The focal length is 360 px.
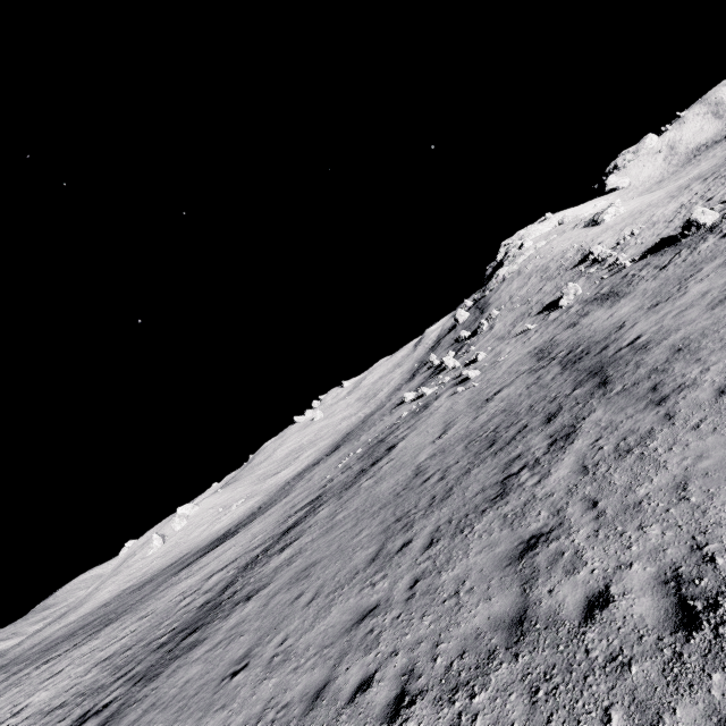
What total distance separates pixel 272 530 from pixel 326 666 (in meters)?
17.9

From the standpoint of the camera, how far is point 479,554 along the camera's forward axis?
7.64 meters

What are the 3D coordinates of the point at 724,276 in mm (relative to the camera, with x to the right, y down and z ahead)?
(14160, -3401, 14227)

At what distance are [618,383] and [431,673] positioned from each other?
9759mm

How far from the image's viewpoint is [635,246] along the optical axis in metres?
36.4

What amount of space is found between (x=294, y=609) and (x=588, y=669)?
8.78 metres

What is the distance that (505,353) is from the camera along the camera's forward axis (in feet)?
103

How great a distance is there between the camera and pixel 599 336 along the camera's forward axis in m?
17.7

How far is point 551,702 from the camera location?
418 cm

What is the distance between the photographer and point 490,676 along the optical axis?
4949 millimetres

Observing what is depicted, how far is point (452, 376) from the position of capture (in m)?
39.6

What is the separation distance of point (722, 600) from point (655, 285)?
69.5 ft

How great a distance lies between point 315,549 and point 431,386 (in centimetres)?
3069

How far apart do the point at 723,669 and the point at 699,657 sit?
0.21 meters

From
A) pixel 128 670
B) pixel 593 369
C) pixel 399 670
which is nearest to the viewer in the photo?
pixel 399 670

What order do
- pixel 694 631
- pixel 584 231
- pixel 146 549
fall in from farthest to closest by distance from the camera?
1. pixel 584 231
2. pixel 146 549
3. pixel 694 631

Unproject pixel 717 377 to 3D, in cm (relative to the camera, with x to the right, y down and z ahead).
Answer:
(802, 32, 821)

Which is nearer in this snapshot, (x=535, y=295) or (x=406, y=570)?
(x=406, y=570)

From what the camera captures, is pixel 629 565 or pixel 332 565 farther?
pixel 332 565

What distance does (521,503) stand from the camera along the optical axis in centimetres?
844

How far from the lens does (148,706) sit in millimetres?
10836

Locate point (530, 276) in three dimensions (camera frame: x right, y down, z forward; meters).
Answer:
(29.28, -15.19, 63.53)

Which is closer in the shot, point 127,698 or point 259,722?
point 259,722
